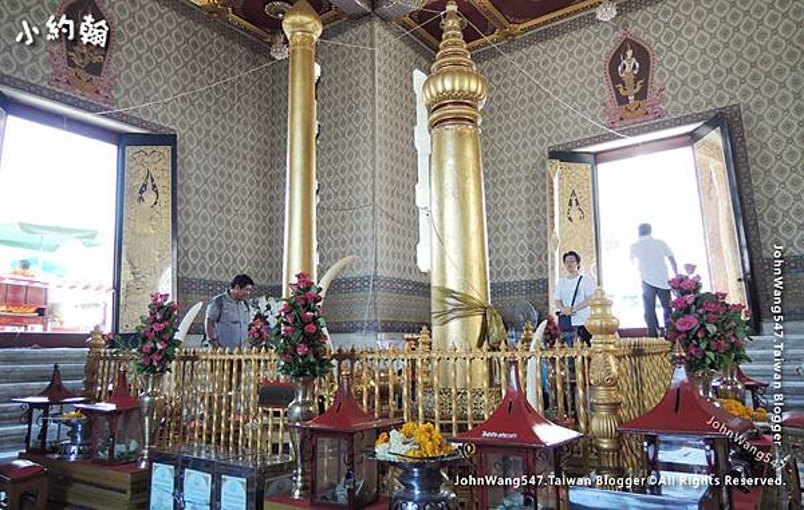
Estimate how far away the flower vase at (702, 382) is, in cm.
302.3
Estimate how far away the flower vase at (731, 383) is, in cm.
355.3
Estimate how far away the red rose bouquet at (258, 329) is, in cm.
433.6
